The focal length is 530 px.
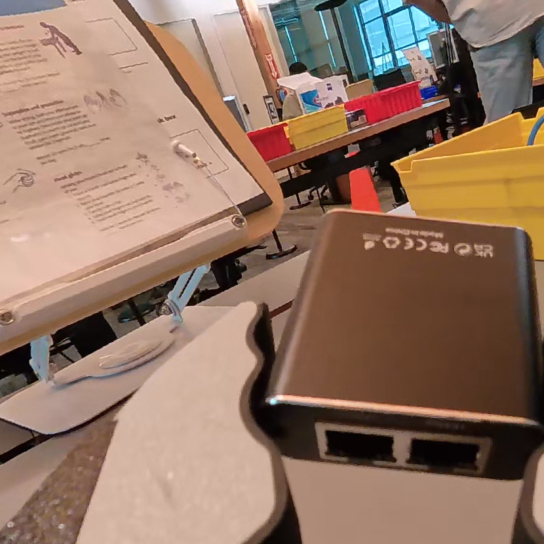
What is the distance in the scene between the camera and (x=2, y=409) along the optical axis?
0.566m

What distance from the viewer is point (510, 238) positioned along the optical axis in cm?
11.8

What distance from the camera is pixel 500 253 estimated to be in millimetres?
115

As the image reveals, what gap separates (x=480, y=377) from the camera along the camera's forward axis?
91 millimetres

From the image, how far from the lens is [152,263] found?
1.487 ft

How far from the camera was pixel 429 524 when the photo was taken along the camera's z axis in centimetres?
21.2

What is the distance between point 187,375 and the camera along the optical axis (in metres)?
0.104

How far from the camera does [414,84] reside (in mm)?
2417
